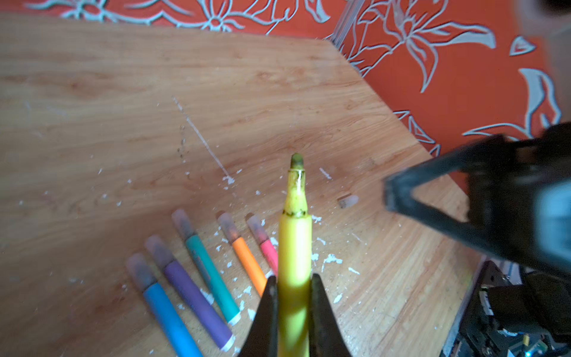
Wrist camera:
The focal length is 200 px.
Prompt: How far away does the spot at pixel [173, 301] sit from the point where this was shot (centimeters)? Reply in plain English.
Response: Approximately 20.6 centimeters.

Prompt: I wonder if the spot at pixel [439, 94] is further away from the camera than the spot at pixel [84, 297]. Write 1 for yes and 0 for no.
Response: 1

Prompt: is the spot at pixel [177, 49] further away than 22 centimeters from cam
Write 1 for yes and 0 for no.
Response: 1

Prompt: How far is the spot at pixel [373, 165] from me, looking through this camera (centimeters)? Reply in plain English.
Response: That's 44.3 centimeters.

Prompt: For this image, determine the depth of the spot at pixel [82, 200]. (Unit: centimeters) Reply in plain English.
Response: Roughly 22.0 centimeters.

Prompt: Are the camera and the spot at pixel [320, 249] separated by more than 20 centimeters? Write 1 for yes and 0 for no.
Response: 1

